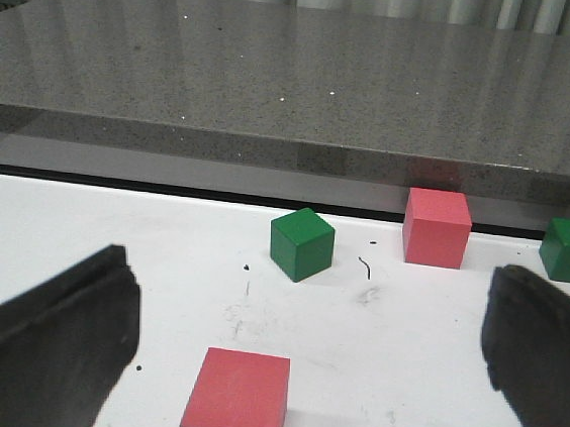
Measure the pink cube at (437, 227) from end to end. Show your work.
Physical size ≈ 8.1 cm
Endpoints: (432, 264), (442, 191)
Size in the image = √((442 - 432)² + (264 - 191)²) = 74 px
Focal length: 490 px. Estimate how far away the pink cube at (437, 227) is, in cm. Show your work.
Depth = focal length · physical size / size in the image = 490 · 8.1 / 74 = 53.6 cm
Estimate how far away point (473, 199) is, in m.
0.576
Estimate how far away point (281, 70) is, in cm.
74.9
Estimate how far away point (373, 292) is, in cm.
49.9
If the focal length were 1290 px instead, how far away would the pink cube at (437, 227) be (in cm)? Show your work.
Depth = focal length · physical size / size in the image = 1290 · 8.1 / 74 = 141.2 cm
